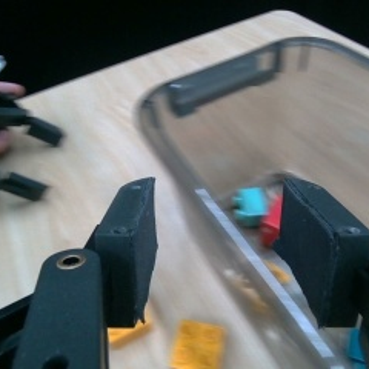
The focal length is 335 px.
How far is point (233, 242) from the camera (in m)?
0.14
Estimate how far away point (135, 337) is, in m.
0.24
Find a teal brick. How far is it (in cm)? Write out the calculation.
Location: (251, 203)
Opposite edges: (249, 188), (249, 226)
Apparent size = 226 - 188 = 38 px
True size: about 3.5 cm
Distance = focal length * true size / apparent size = 335 * 3.5 / 38 = 30.9 cm
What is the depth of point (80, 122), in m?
0.42
